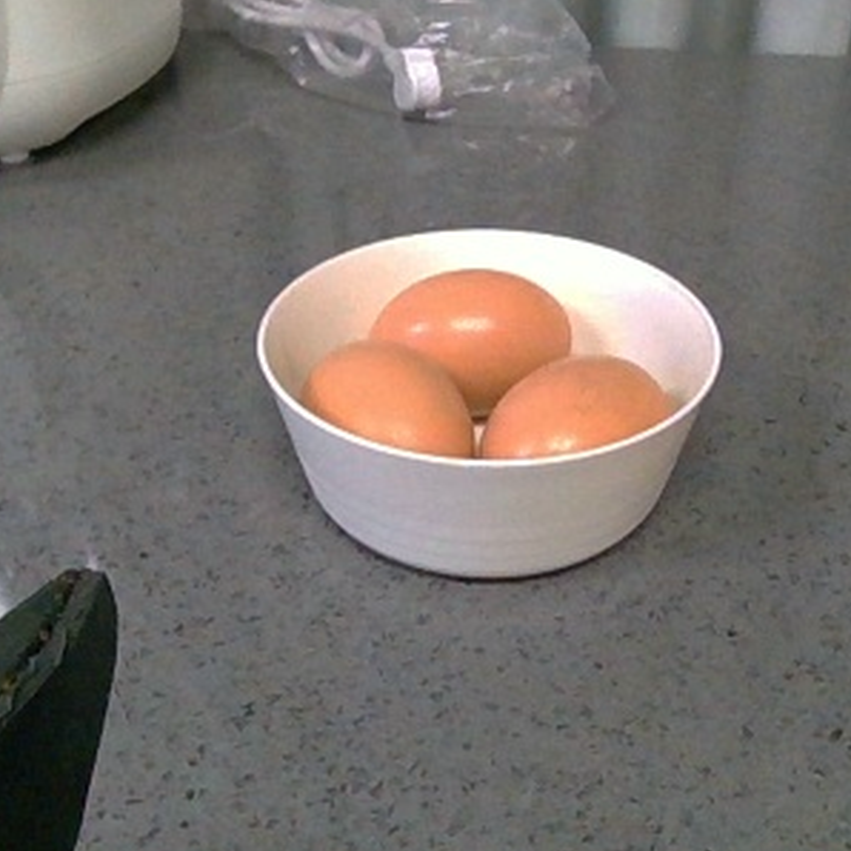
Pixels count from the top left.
1. If this photo were flipped left to right, which half would the egg located at (x=581, y=404) appear in, left or right?
left
2. To group a napkin with the egg located at (x=581, y=404), which side of the photo, left or right, should it be placed on?
right
